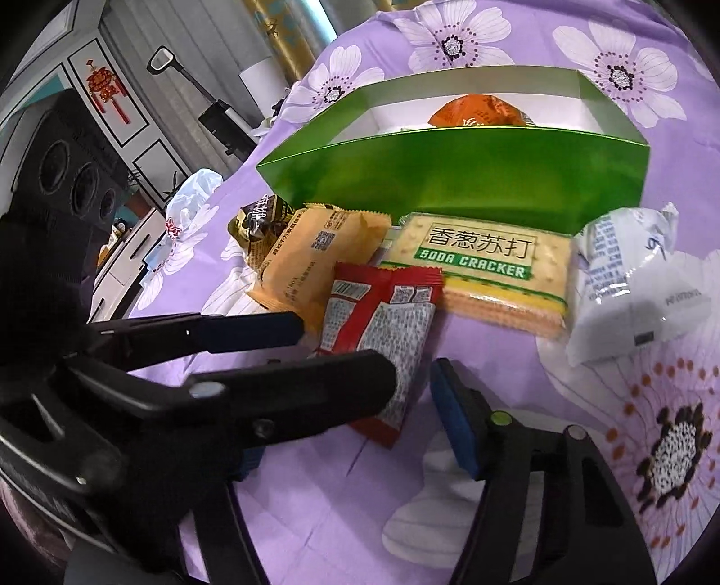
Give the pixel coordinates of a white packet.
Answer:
(630, 288)

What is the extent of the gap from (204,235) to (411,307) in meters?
0.328

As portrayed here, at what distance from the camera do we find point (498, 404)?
9.7 centimetres

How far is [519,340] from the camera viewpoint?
0.110 metres

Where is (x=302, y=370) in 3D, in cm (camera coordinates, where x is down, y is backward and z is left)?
(1.7, -5.9, 1.3)

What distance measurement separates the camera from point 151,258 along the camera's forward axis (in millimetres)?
796

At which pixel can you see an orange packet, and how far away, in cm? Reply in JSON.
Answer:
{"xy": [476, 113], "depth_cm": 16.8}

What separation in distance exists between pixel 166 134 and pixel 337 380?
2593 mm

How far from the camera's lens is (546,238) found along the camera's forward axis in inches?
4.58

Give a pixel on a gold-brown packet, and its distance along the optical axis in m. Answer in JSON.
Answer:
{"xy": [261, 216], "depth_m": 0.185}

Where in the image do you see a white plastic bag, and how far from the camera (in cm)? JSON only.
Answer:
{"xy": [193, 188], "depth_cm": 66.4}

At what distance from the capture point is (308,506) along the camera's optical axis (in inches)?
3.73

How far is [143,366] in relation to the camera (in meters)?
0.091

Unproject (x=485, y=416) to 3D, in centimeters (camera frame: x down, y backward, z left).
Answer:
(3.9, -7.6, -4.0)

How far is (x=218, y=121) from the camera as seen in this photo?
0.990 meters

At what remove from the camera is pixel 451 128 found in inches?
4.35

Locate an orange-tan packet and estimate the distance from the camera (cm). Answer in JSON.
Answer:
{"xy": [311, 261], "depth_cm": 16.1}

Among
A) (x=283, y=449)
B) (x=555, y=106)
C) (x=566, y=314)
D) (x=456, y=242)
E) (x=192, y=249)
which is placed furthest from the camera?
(x=192, y=249)

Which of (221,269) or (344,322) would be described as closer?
(344,322)

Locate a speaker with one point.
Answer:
[76,161]

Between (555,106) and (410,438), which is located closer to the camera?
(410,438)

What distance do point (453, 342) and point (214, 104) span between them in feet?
4.664

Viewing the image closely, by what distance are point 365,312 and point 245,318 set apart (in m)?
0.060
